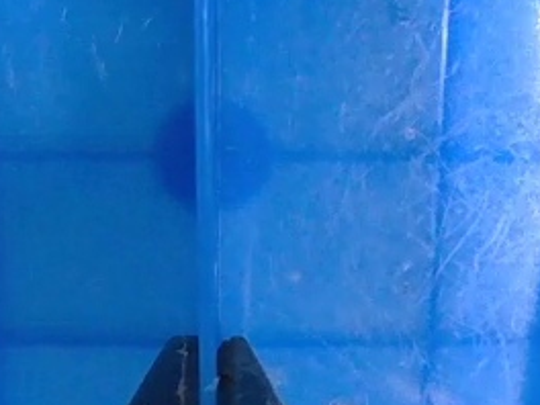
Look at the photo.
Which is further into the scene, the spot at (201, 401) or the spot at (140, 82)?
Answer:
spot at (140, 82)
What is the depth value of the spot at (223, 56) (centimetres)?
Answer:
16.7
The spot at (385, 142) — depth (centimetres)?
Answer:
17.2
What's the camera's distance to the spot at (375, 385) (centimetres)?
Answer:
18.1
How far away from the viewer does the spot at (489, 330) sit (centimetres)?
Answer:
18.1
